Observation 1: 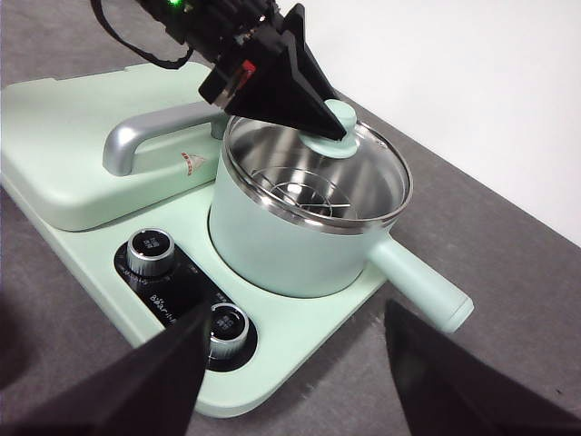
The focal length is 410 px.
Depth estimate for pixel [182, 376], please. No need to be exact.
Approximately 10 cm.

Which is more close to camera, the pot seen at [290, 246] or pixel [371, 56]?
The pot seen at [290, 246].

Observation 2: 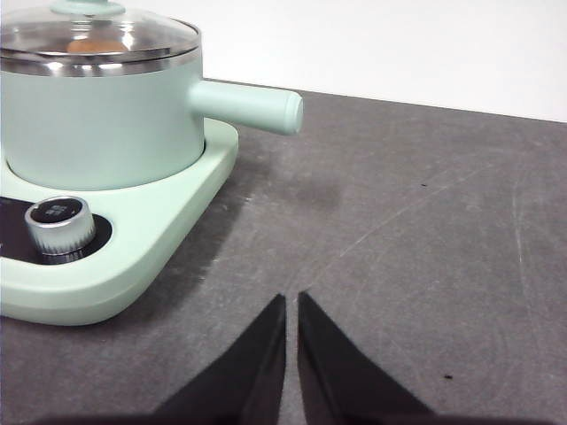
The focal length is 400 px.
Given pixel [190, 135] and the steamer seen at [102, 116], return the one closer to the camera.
The steamer seen at [102, 116].

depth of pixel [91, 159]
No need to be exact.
Approximately 27 cm.

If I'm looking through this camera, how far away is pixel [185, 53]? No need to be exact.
Approximately 28 cm.

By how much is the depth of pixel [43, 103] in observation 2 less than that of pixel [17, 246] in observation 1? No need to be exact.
11 cm.

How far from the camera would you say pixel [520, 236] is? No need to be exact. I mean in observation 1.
Approximately 60 cm.

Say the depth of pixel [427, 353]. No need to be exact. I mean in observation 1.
Approximately 9 cm.

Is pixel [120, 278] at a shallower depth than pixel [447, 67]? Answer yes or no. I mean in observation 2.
Yes.

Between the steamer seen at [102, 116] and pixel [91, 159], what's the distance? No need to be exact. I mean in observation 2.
Approximately 3 cm.

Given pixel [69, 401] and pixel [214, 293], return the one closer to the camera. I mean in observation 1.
Pixel [69, 401].

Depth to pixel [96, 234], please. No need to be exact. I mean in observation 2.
Approximately 24 cm.

